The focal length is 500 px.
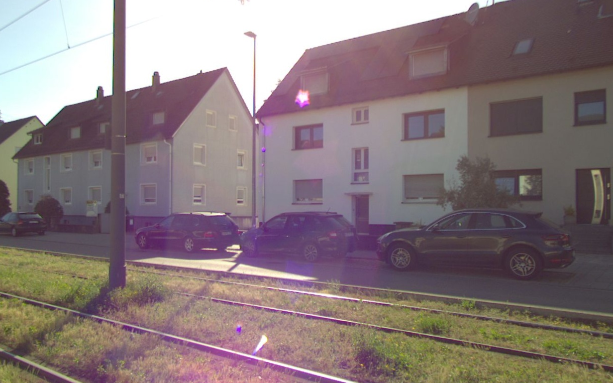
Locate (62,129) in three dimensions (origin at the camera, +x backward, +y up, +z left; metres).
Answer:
(-44.87, 5.71, 22.94)

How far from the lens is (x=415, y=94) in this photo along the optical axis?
2339 centimetres

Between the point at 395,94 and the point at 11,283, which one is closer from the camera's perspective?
the point at 11,283

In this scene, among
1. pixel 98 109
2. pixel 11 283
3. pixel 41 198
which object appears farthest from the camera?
pixel 98 109

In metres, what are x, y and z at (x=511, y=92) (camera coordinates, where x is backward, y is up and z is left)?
(-21.23, 3.88, -8.15)

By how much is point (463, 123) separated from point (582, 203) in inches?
211

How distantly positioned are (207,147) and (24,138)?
100.0 ft

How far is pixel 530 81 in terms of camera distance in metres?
20.9

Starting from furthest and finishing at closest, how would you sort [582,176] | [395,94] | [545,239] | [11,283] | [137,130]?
[137,130], [395,94], [582,176], [545,239], [11,283]

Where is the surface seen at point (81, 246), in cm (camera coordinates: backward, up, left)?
(-2174, -243, 1023)

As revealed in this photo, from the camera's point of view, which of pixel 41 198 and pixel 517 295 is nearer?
pixel 517 295

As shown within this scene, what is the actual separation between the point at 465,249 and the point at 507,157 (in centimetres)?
1014

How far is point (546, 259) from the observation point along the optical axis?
11.8 metres

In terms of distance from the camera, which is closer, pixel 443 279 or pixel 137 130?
pixel 443 279

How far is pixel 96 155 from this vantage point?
1507 inches

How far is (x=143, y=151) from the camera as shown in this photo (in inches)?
1374

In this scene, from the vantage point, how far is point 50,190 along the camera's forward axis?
41.4 m

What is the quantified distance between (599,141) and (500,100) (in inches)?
151

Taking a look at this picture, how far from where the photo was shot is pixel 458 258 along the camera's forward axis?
41.3ft

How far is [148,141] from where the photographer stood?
1321 inches

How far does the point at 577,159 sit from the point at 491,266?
9.98m

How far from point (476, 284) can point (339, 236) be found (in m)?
4.80

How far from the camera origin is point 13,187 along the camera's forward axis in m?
52.2
